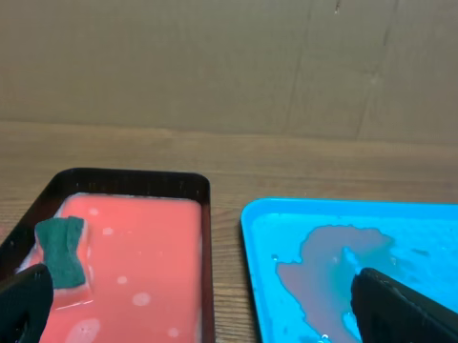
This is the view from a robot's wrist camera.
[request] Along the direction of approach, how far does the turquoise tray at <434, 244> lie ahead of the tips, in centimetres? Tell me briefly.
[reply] 21.3 cm forward.
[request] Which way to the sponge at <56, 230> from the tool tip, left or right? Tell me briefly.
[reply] Should be left.
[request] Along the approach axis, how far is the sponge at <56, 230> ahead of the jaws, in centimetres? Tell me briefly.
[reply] 18.4 cm.
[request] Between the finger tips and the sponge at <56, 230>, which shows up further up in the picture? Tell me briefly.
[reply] The sponge at <56, 230> is further up in the picture.
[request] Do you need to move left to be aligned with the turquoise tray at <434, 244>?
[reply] No
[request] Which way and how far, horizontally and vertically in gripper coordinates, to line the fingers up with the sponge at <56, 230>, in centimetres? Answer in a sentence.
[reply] It's 14.8 cm left and 11.8 cm down in the gripper's frame.
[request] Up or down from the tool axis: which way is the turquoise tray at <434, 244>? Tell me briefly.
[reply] Go down.
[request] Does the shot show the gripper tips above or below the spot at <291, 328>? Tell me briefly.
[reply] The gripper tips appear above the spot at <291, 328> in the shot.
